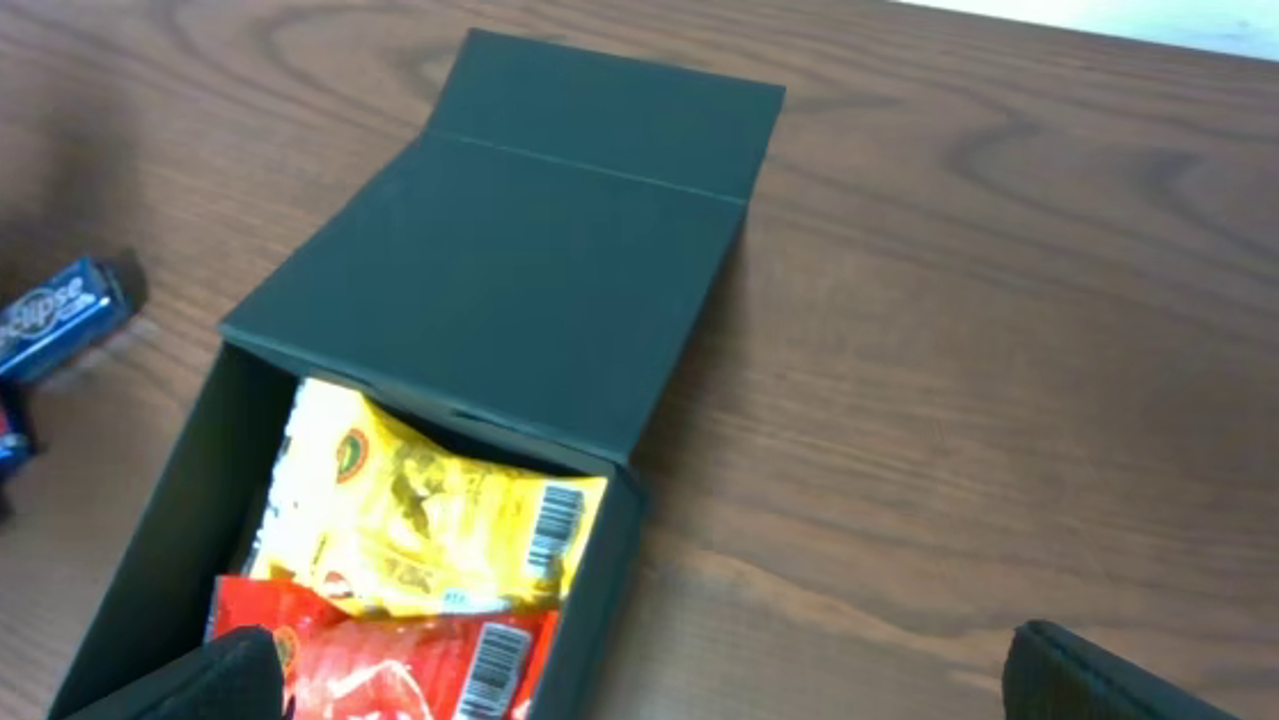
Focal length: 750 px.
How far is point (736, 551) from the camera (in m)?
0.36
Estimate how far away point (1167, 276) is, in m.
0.36
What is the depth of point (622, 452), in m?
0.29
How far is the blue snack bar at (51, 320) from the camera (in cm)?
42.9
